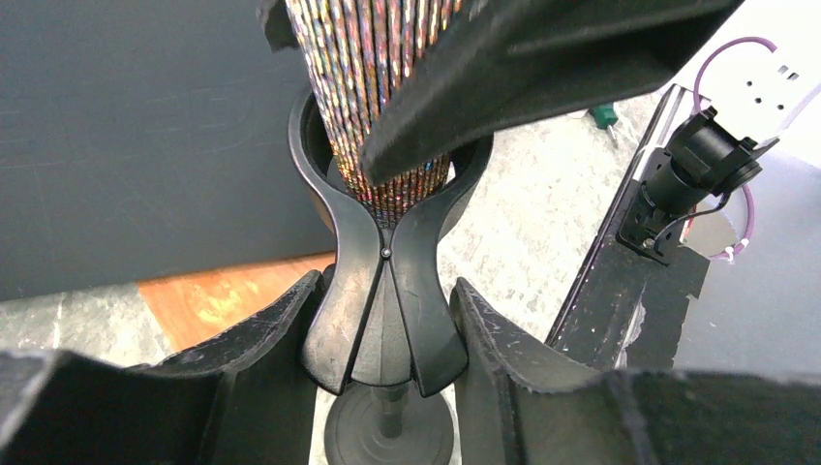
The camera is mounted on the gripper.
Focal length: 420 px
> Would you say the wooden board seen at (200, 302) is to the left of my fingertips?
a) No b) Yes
b
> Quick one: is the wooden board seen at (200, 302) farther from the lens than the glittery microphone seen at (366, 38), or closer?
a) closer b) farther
b
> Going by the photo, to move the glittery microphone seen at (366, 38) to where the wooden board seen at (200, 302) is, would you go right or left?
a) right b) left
b
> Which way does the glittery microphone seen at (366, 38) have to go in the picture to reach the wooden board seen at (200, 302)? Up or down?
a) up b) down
b
